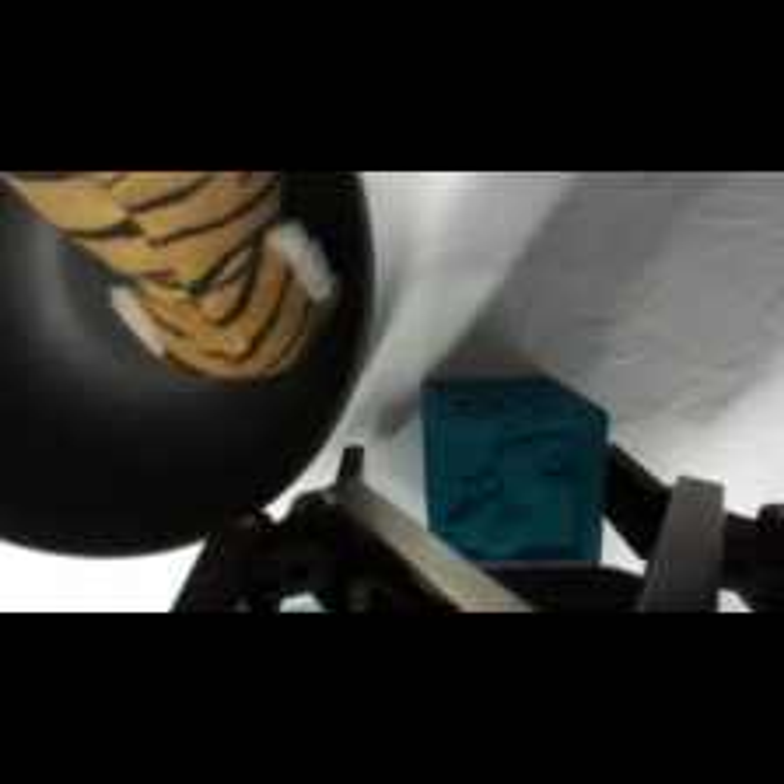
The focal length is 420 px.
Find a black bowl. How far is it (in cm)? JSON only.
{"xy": [103, 453], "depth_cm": 16.3}
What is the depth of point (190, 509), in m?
0.14
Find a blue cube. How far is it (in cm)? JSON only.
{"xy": [516, 470], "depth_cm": 13.4}
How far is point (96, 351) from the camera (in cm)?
17.8
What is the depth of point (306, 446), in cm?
12.4
